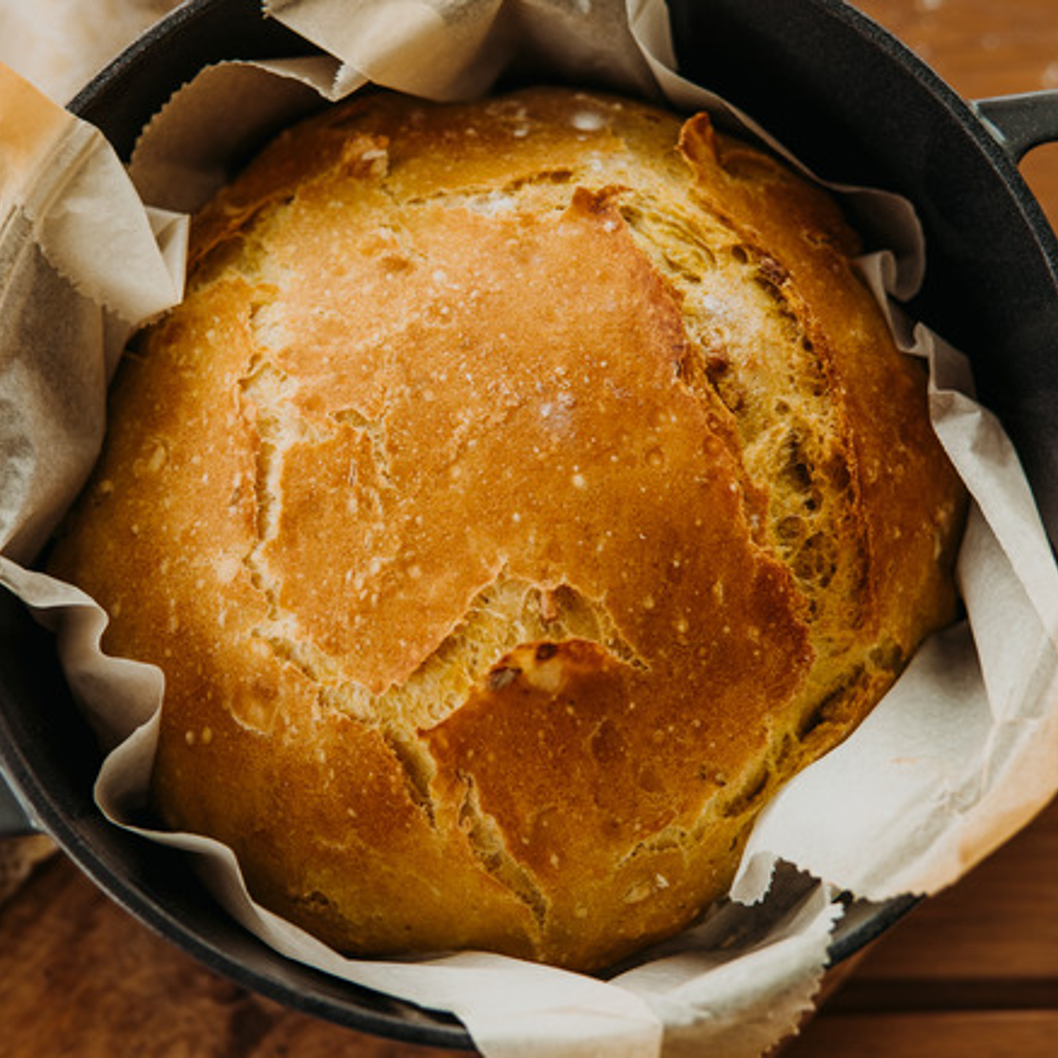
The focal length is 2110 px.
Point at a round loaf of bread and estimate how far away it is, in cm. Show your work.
Position in the image: (508, 518)
Endpoints: (305, 923), (704, 119)
Size in the image = √((704 − 305)² + (923 − 119)²) = 898 px
Actual size ≈ 20.0 cm
Distance from the camera = focal length × actual size ÷ size in the image = 2110 × 20.0 ÷ 898 = 47.0 cm
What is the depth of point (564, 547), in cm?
45.5
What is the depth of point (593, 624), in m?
0.459
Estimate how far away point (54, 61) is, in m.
0.579
